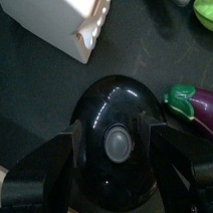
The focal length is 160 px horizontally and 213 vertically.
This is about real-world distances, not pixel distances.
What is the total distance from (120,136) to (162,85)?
0.069 metres

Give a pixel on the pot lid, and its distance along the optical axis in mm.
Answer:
(108, 176), 164 mm

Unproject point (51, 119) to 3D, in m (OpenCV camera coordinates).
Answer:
(-0.065, 0.011, 0.186)

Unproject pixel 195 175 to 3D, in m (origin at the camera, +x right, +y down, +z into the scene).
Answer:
(0.040, 0.023, 0.072)

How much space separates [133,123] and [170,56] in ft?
0.245

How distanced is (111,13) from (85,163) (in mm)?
133

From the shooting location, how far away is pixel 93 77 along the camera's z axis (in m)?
0.185

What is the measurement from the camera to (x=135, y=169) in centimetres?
16.3

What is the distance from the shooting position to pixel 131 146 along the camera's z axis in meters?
0.150

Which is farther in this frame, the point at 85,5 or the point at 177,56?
the point at 177,56

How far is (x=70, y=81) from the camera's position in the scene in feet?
0.613

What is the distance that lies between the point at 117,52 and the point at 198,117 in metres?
0.099

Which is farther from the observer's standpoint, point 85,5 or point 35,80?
point 35,80

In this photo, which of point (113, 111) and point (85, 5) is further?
point (113, 111)

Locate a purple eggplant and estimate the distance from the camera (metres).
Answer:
(209, 105), 0.148 metres

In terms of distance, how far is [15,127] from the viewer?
0.189 metres

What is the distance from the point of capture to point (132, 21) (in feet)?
0.606

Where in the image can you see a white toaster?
(63, 5)

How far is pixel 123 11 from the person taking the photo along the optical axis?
18.6 centimetres

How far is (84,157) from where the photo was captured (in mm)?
168
